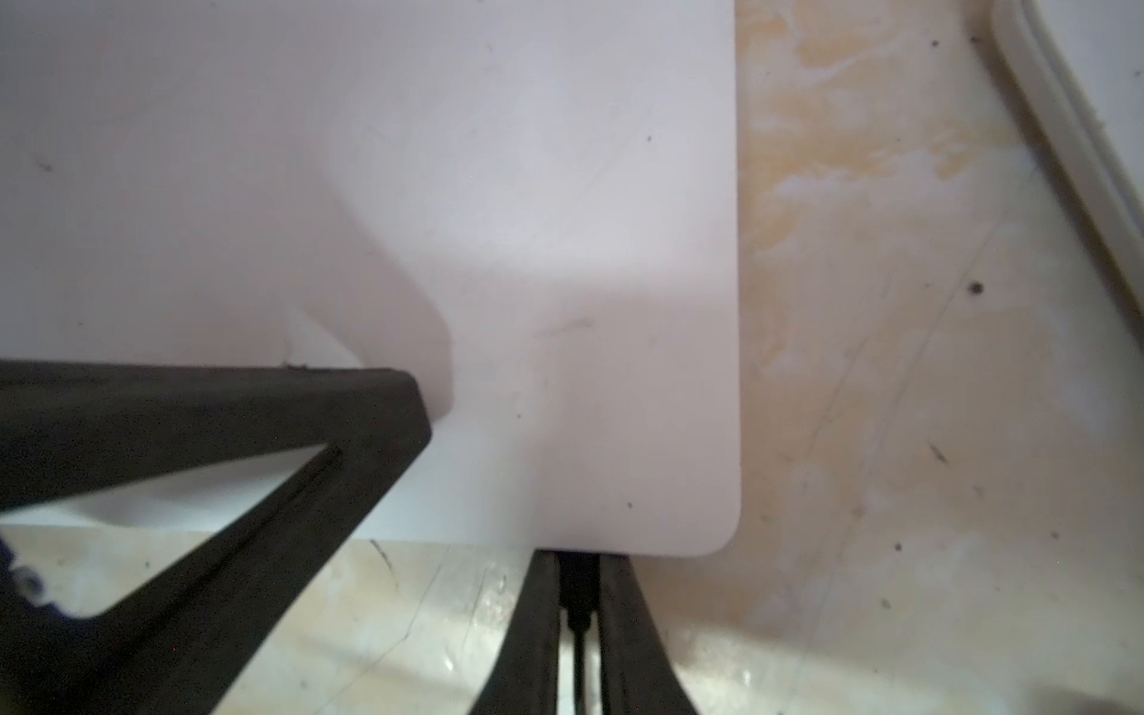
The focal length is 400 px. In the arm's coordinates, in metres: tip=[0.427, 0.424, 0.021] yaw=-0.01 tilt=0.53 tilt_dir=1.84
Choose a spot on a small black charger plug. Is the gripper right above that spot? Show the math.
Small black charger plug: pixel (578, 594)
Going straight down, the gripper lands at: (577, 580)
Error right in the image ≈ 0.001 m
Error up in the image ≈ -0.001 m
Image right, in the arm's axes = (cos(yaw), sin(yaw)) = (cos(-0.01), sin(-0.01)) = (1.000, -0.010)
Image up, in the arm's axes = (-sin(yaw), cos(yaw)) = (0.010, 1.000)
Move = error right · image right + error up · image up = 0.001 · (1.000, -0.010) + (-0.001) · (0.010, 1.000) = (0.001, -0.001) m
Goal = tip + move = (0.427, 0.424) + (0.001, -0.001) = (0.428, 0.423) m
Length of the move = √(0.001² + (-0.001)²) = 0.001 m
Lined up (within 0.02 m)? 0.001 < 0.02, so yes
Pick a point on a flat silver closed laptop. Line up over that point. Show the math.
Flat silver closed laptop: pixel (558, 248)
Going straight down, the gripper lands at: (577, 580)
Error right in the image ≈ -0.003 m
Error up in the image ≈ 0.070 m
Image right, in the arm's axes = (cos(yaw), sin(yaw)) = (cos(-0.01), sin(-0.01)) = (1.000, -0.010)
Image up, in the arm's axes = (-sin(yaw), cos(yaw)) = (0.010, 1.000)
Move = error right · image right + error up · image up = -0.003 · (1.000, -0.010) + 0.070 · (0.010, 1.000) = (-0.002, 0.070) m
Goal = tip + move = (0.427, 0.424) + (-0.002, 0.070) = (0.425, 0.494) m
Length of the move = √((-0.002)² + 0.070²) = 0.070 m
Lined up before moving (within 0.02 m)? 0.070 ≥ 0.02, so no
